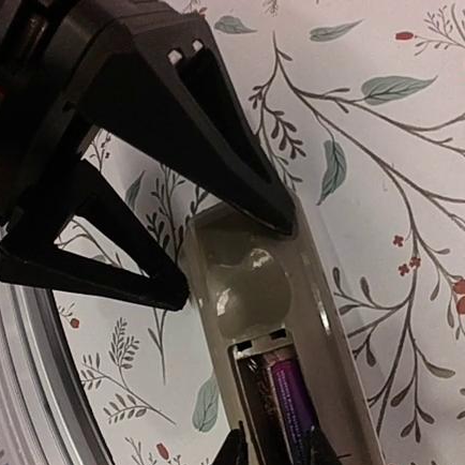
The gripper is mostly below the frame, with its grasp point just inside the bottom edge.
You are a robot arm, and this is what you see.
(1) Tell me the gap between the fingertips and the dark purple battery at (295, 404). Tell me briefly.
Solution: It measures 1.7 cm.
